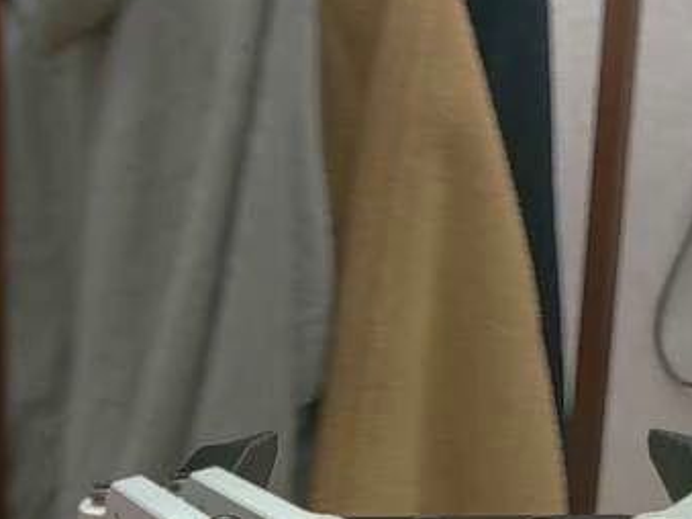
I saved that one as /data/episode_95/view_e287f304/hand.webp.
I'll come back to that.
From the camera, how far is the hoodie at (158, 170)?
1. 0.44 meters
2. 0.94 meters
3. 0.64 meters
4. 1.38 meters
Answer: 1
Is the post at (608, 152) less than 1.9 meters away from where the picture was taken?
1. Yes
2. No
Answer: 1
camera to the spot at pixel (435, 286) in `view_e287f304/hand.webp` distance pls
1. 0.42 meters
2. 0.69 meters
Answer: 1
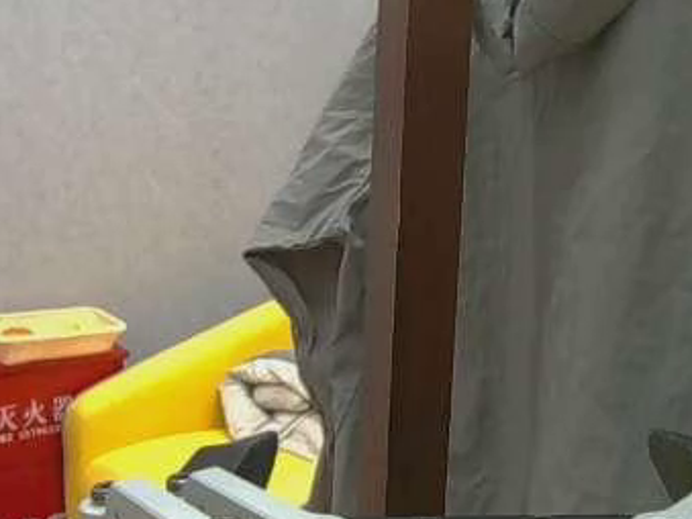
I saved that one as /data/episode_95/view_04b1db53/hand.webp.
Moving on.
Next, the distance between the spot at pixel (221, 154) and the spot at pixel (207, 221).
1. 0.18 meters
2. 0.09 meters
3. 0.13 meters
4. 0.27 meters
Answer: 1
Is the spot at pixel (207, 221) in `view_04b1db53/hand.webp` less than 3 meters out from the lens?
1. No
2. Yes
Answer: 2
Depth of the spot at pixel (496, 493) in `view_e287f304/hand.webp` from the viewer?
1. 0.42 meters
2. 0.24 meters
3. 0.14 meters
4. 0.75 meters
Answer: 1
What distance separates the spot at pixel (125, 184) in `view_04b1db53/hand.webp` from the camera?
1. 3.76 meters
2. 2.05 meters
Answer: 2
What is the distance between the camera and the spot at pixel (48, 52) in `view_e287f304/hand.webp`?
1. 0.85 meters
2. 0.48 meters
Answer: 2
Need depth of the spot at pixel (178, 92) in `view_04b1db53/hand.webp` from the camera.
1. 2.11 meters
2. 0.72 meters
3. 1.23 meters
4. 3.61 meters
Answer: 1
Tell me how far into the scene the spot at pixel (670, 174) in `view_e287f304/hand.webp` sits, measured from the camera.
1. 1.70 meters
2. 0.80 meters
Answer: 1
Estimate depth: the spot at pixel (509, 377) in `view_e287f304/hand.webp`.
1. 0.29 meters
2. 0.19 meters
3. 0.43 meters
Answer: 3
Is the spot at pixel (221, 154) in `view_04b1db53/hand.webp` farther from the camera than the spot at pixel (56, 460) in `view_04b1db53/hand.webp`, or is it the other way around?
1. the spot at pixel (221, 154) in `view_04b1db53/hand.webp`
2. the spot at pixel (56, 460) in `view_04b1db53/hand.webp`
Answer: 1
